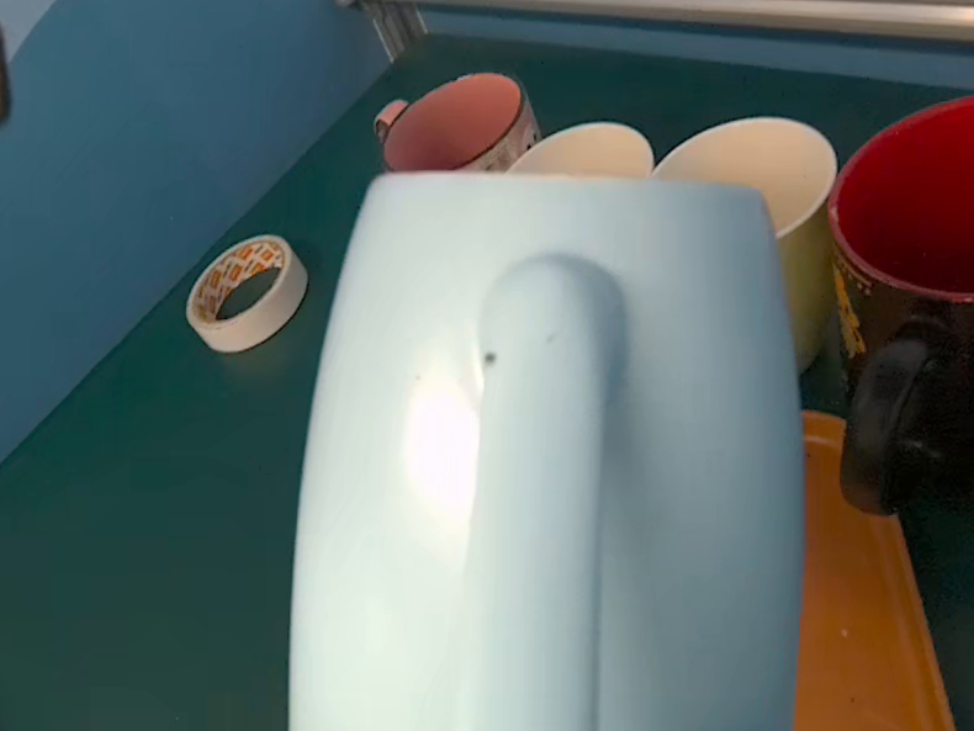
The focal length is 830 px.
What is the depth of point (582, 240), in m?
0.10
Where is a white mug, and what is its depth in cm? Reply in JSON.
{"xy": [556, 467], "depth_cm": 8.2}
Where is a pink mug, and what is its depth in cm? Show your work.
Position in the image: (465, 128)
Edges: (383, 152), (532, 109)
Apparent size = sqrt((532 - 383)^2 + (152 - 109)^2) = 155 px
Real size ≈ 8.6 cm
Depth = focal length * real size / apparent size = 830 * 8.6 / 155 = 46.1 cm
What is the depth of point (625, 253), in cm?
9.8
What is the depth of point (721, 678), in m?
0.10
